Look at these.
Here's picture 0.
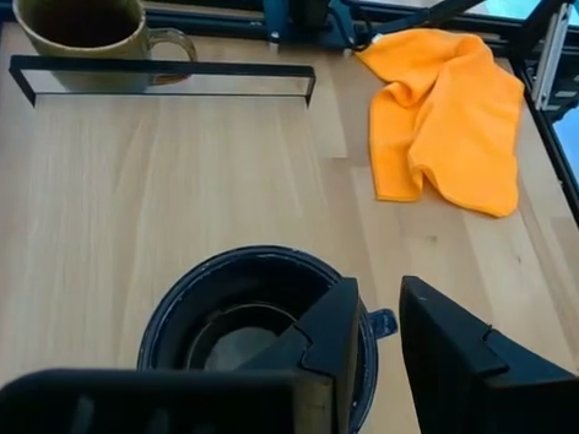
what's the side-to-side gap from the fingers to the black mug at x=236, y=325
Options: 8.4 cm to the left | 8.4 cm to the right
8.4 cm to the left
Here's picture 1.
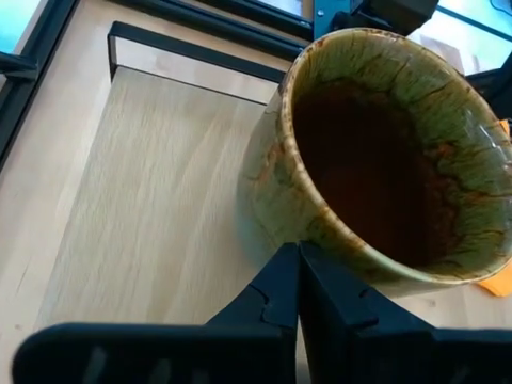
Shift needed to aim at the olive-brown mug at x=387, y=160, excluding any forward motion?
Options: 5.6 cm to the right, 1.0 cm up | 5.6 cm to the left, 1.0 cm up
5.6 cm to the right, 1.0 cm up
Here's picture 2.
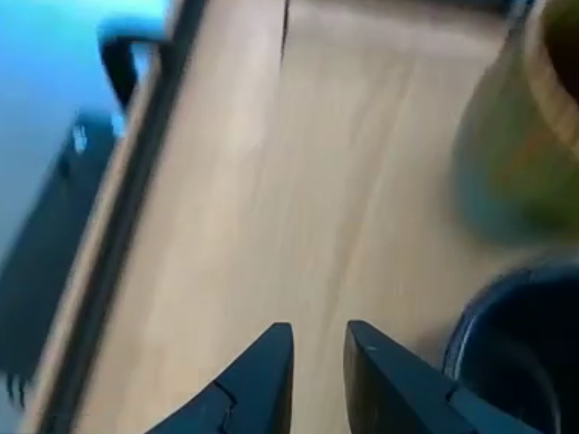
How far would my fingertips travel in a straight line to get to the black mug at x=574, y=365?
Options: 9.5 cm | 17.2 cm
17.2 cm
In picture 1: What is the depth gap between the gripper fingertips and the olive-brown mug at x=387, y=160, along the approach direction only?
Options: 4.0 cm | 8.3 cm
8.3 cm
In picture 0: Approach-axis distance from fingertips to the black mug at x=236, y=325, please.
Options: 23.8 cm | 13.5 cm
13.5 cm
